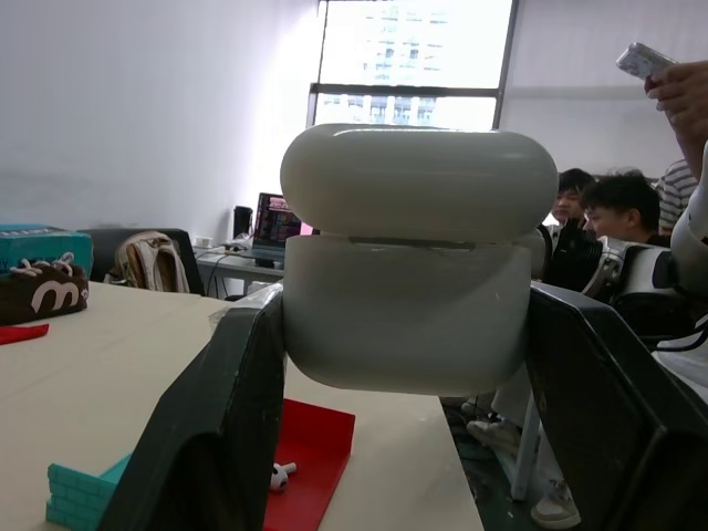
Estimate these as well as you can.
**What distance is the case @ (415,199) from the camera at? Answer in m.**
Approximately 0.077 metres.

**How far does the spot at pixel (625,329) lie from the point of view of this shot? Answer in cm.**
That's 7.0 centimetres.

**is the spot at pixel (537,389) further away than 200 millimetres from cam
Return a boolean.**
False

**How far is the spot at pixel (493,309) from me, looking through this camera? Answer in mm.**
86 millimetres.

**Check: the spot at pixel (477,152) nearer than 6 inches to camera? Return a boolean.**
True

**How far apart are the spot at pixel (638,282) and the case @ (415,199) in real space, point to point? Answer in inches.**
Looks like 12.6 inches.

